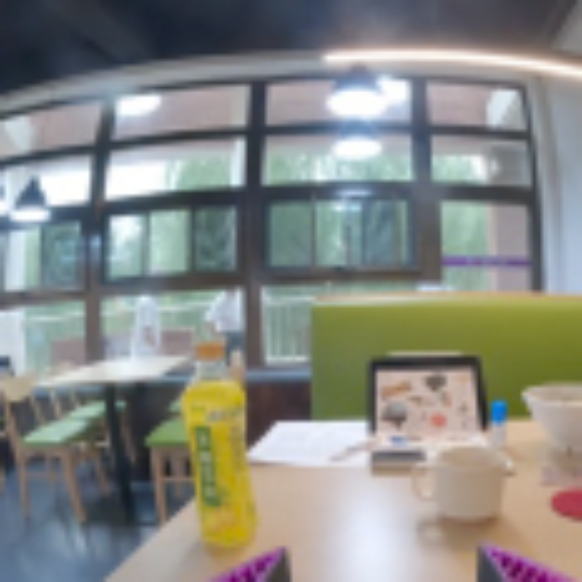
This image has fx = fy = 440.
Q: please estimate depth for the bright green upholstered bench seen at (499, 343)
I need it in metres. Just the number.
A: 1.358
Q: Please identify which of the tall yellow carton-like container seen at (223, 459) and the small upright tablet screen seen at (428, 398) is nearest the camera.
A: tall yellow carton-like container
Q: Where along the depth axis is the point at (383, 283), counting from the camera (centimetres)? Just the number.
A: 330.4
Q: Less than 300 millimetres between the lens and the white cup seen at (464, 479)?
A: no
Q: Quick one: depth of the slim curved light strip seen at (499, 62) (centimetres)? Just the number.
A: 118.4
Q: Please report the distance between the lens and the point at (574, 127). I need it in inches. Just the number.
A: 97.2
